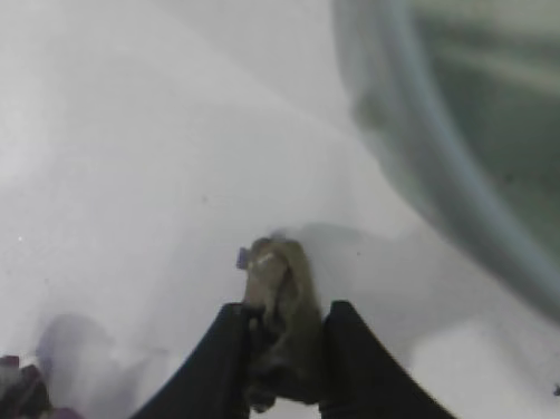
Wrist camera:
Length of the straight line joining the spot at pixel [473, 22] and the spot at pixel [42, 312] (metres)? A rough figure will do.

0.12 metres

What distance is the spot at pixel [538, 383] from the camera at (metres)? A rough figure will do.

The depth is 0.13 metres.

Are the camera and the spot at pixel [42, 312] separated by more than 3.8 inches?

Yep.

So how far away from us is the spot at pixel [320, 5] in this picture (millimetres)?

About 124 millimetres.

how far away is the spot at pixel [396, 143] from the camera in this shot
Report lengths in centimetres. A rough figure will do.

12 centimetres, roughly.

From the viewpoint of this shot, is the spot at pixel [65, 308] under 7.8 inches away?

Yep.

